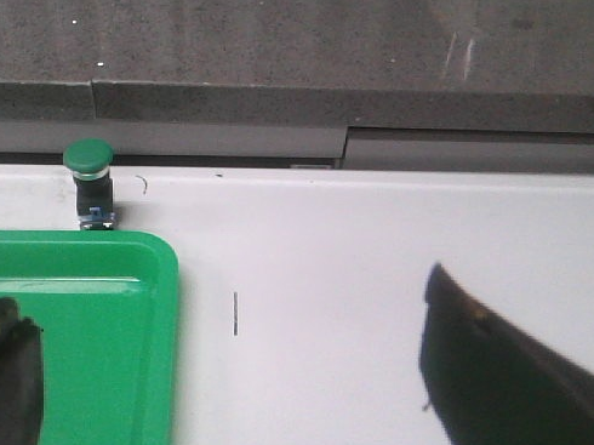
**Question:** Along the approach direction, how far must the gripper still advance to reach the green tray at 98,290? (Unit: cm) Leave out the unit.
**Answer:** 29.2

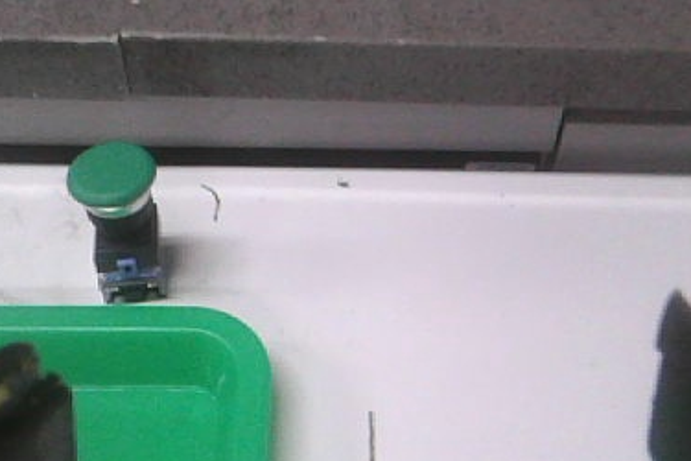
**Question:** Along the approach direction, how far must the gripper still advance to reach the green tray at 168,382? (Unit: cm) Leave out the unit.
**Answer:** 24.2

